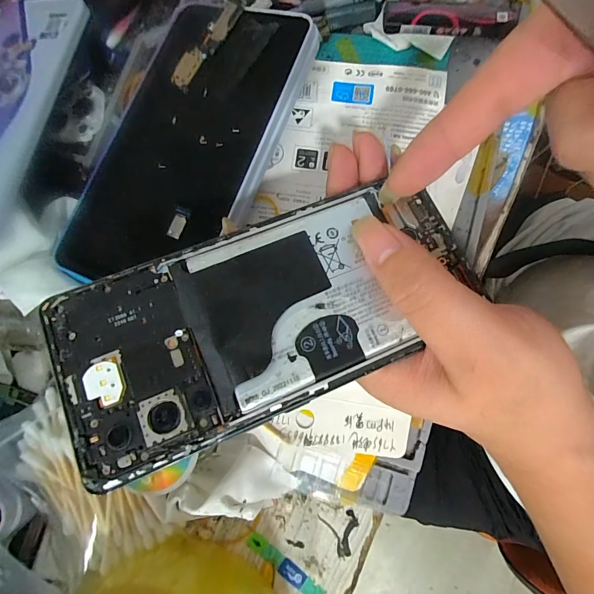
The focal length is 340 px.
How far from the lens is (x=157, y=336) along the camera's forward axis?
129mm

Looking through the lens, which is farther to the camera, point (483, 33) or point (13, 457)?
point (483, 33)

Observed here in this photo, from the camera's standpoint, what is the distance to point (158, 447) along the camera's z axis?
118 mm

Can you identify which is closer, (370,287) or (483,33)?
(370,287)

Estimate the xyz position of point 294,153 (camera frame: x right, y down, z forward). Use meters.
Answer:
(-0.001, -0.087, 0.209)

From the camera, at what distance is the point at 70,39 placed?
0.694 feet

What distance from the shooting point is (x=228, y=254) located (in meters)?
0.139

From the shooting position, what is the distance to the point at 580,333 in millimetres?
250

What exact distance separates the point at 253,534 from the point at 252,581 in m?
0.022

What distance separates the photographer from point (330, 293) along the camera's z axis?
137mm

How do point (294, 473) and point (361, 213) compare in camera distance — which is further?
point (294, 473)

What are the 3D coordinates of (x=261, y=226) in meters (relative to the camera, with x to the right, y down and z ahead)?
(-0.015, -0.030, 0.145)

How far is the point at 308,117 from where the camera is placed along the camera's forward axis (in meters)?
0.212

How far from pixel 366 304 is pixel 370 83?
0.158 m

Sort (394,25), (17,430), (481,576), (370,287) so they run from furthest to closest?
(481,576) → (394,25) → (17,430) → (370,287)

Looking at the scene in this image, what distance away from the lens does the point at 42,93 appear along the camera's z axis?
199mm

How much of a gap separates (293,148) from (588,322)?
0.241 metres

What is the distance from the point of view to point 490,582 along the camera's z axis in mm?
804

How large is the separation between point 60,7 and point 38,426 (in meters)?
0.253

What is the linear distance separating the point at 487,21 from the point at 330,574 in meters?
0.337

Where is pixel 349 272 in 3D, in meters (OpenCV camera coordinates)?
(0.021, -0.010, 0.140)

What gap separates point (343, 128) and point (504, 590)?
1.072m

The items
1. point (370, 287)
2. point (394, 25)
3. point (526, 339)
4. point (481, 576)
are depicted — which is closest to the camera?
point (526, 339)
